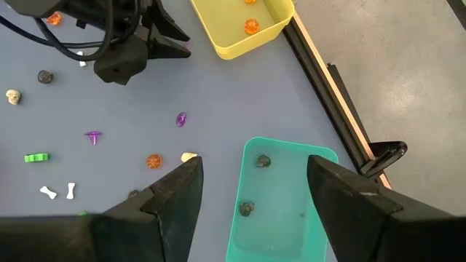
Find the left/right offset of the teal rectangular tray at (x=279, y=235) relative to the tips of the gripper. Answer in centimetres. Right: 6.3 centimetres.
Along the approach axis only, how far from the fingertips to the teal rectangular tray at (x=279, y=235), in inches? 7.6 inches.
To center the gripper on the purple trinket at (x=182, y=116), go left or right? Left.
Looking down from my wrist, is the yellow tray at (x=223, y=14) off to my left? Yes.
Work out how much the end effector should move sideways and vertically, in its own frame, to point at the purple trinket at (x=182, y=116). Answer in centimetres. Left: 9.1 centimetres, down: 5.9 centimetres.
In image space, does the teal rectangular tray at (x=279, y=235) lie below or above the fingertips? Below.
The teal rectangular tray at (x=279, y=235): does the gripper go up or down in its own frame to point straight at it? Down.
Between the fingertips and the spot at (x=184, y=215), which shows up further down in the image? The spot at (x=184, y=215).
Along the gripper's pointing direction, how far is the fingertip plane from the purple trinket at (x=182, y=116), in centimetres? 27.1 centimetres.
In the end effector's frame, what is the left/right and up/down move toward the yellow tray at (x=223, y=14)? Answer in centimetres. Left: 2.4 centimetres, up: 9.8 centimetres.
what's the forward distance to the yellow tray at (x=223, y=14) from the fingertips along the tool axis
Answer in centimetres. 34.6 centimetres.
